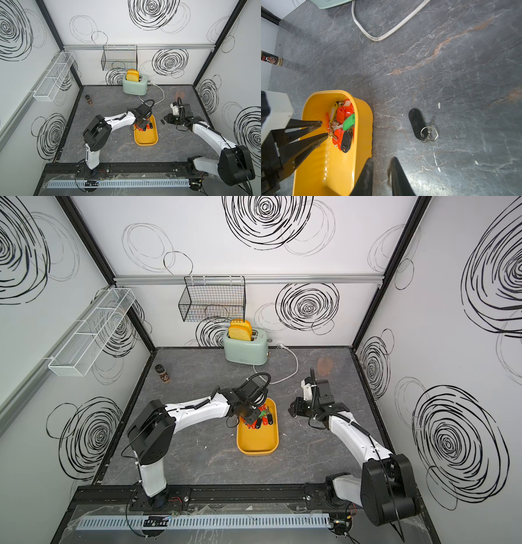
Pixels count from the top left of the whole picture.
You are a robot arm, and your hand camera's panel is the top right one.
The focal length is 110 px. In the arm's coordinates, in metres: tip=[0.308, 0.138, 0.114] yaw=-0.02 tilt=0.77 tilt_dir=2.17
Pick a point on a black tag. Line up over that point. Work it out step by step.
Black tag: at (417, 125)
Spot straight below the gripper: (413, 137)
Offset right in the picture ~ 0.009 m
Offset up in the picture ~ 0.019 m
Picture right, in the arm's axes = (cos(yaw), sin(yaw)) = (cos(-0.02), sin(-0.02)) = (1.000, -0.020)
Picture up, in the arm's axes = (-sin(yaw), cos(yaw)) = (0.020, 1.000)
Move = offset right * picture right + offset up * picture up = 0.009 * (1.000, -0.020) + 0.019 * (0.020, 1.000) = (0.009, 0.019) m
New position = tip + move = (0.308, 0.138) + (0.009, 0.019) = (0.317, 0.157) m
Distance to move = sqrt(0.009**2 + 0.019**2) = 0.021 m
Lined up before moving (within 0.02 m)? 0.021 >= 0.02, so no
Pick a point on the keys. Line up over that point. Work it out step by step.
Keys: at (344, 125)
Spot straight below the gripper: (413, 137)
Offset right in the picture ~ -0.146 m
Offset up in the picture ~ 0.012 m
Picture right, in the arm's axes = (cos(yaw), sin(yaw)) = (cos(-0.02), sin(-0.02)) = (1.000, -0.020)
Picture up, in the arm's axes = (-sin(yaw), cos(yaw)) = (0.020, 1.000)
Move = offset right * picture right + offset up * picture up = -0.146 * (1.000, -0.020) + 0.012 * (0.020, 1.000) = (-0.146, 0.015) m
New position = tip + move = (0.308, 0.138) + (-0.146, 0.015) = (0.162, 0.153) m
Distance to move = sqrt((-0.146)**2 + 0.015**2) = 0.147 m
Lined up before moving (within 0.02 m)? 0.147 >= 0.02, so no
